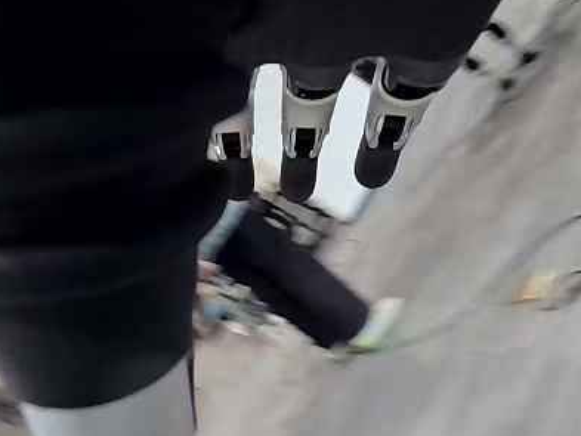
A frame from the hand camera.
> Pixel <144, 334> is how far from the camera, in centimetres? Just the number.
7.1
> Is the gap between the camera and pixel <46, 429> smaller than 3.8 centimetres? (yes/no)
No.
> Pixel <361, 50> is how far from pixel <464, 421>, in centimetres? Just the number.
120.8
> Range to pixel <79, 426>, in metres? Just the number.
0.071
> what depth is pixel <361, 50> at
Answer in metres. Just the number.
0.075
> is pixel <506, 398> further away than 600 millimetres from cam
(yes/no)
Yes.
